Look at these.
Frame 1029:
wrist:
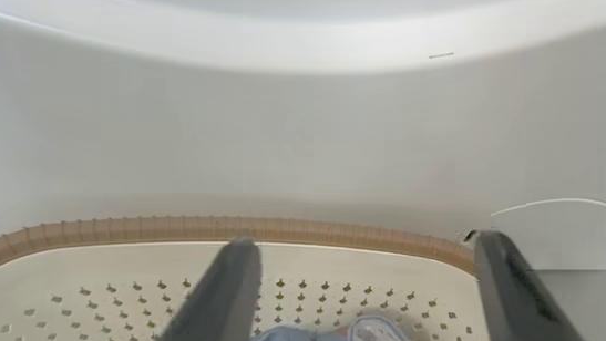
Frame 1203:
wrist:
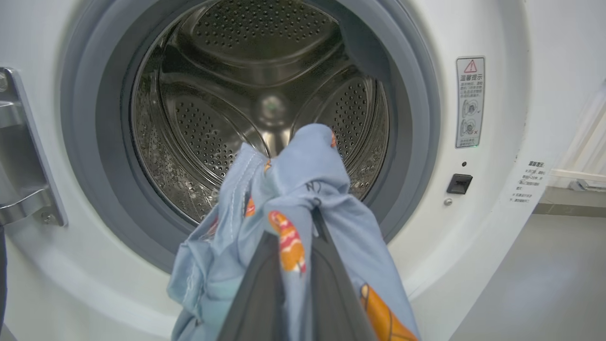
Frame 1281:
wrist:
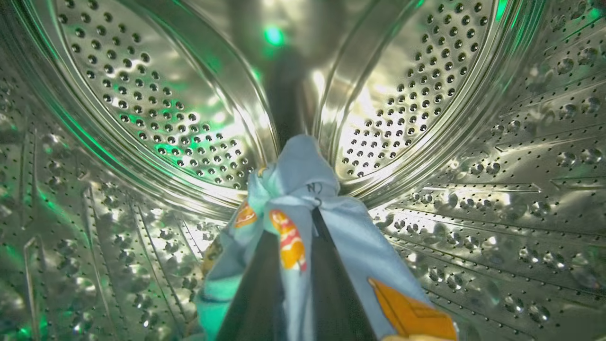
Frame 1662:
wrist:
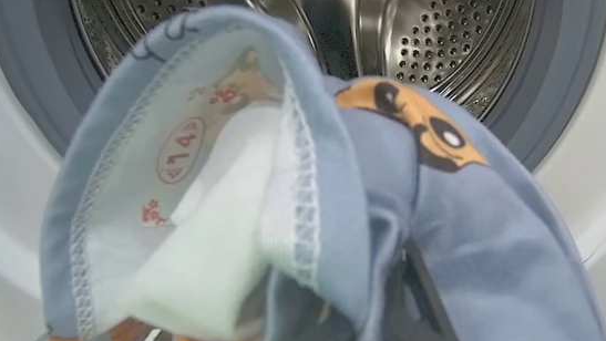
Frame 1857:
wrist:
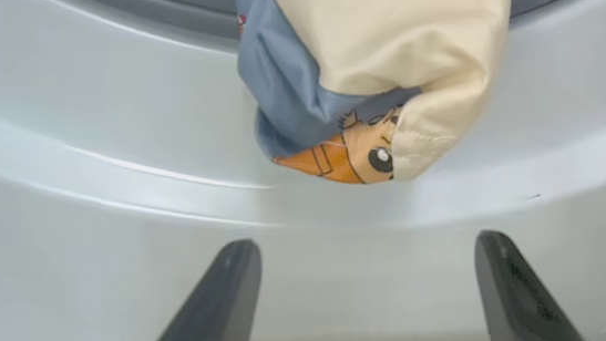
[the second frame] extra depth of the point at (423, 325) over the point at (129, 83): 3.9 in
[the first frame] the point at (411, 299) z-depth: 11.8 in
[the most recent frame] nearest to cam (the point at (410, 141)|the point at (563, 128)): The point at (410, 141)
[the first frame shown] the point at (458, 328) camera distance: 10.9 in
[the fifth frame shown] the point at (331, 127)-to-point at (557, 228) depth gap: 2.9 in
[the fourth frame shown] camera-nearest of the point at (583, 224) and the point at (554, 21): The point at (554, 21)
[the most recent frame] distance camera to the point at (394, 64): 5.9 in
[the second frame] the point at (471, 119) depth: 8.3 in
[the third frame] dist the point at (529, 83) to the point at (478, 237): 6.6 in
